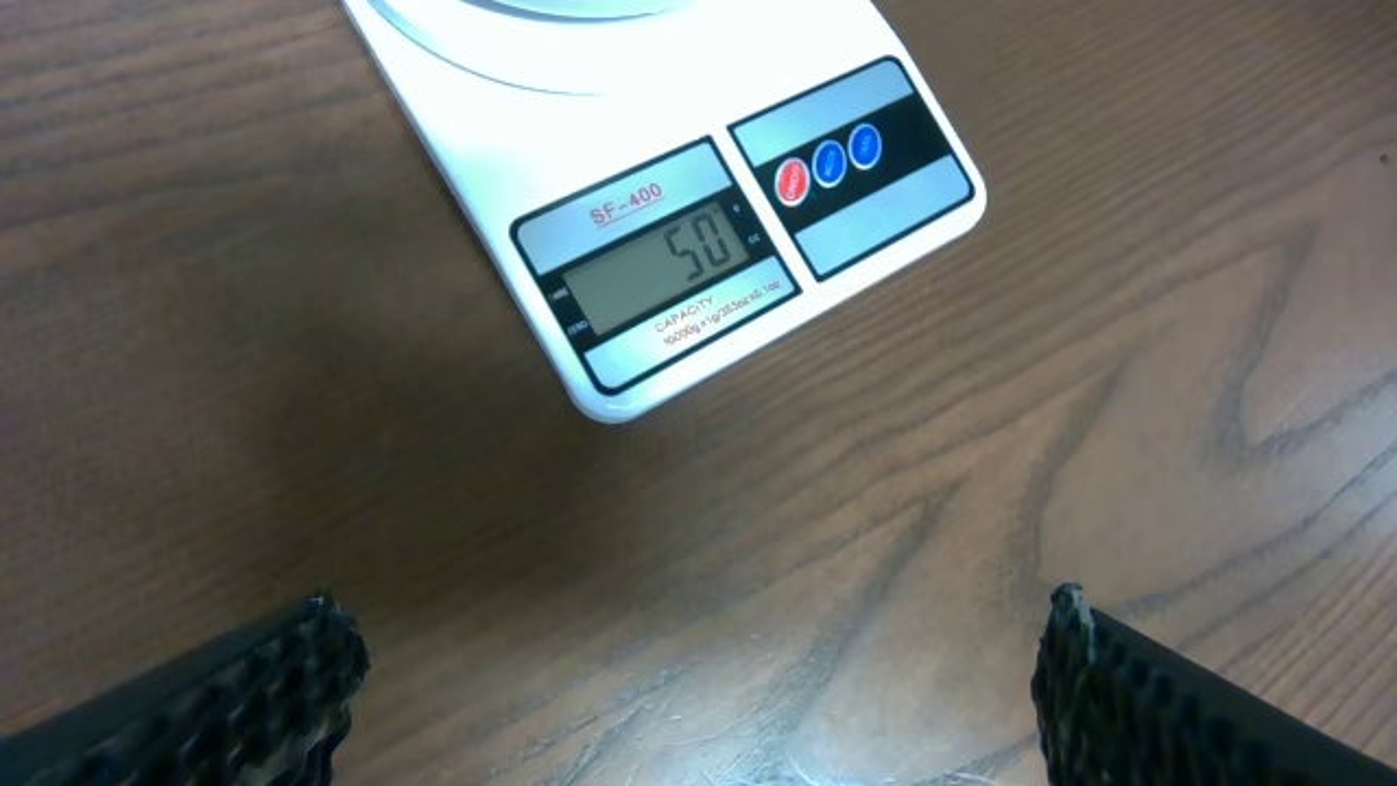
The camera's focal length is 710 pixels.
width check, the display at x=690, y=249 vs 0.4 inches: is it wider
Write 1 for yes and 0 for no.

1

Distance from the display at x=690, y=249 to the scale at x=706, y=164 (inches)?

Looks like 1.1 inches.

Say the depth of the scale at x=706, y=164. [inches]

I'd estimate 8.3 inches.

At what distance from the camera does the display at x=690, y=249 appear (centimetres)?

I'd estimate 20.4 centimetres.

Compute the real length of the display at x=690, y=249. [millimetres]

Maybe 50 millimetres.

